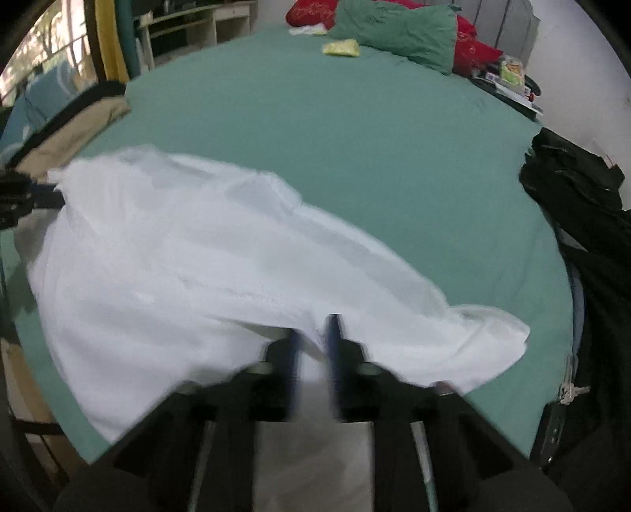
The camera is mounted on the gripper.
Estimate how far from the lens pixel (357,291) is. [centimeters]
Looks like 14.3 cm.
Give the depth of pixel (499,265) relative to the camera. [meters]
Estimated at 0.193 m.
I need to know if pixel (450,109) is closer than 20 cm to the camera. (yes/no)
No.
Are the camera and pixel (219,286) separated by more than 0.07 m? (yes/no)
Yes.
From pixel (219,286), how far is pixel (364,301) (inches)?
About 3.4 in, straight-line.
